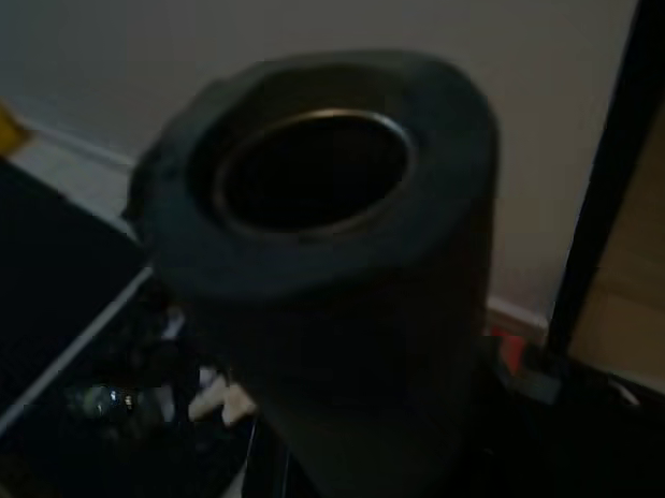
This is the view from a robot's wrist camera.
Looking through the camera, the spot at (407,17) is about 28.7 cm away.
When the spot at (421,366) and the spot at (64,484) are compared by distance to the camera, the closer is the spot at (421,366).
Straight-line distance, the spot at (111,306) to the spot at (407,17): 61.6 cm.
The depth at the spot at (111,306) is 68.9 cm.
The spot at (64,484) and the spot at (421,366) sit about 65.7 cm from each other.
The segment joining the spot at (142,448) and the spot at (576,249) has a length of 52.8 cm.
